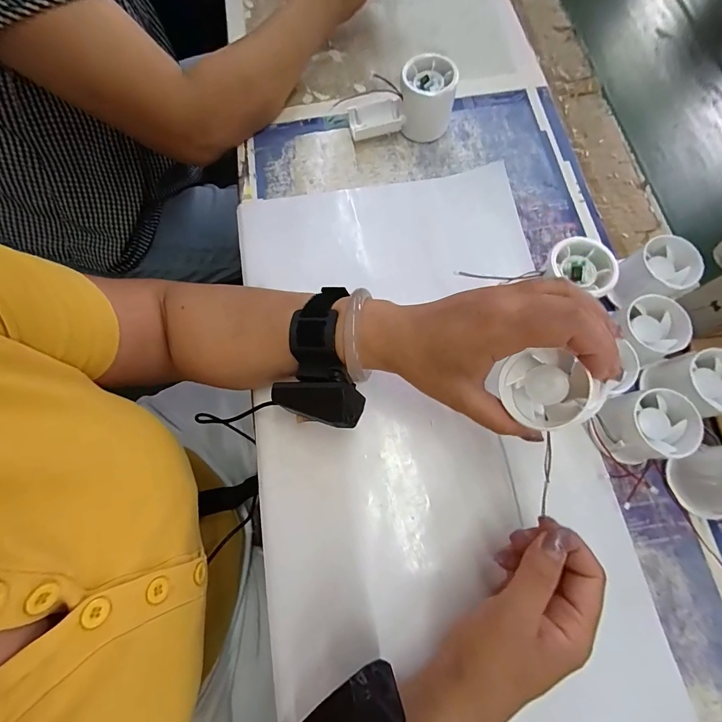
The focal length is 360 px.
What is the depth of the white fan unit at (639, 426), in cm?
29.3
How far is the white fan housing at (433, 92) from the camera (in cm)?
39.3
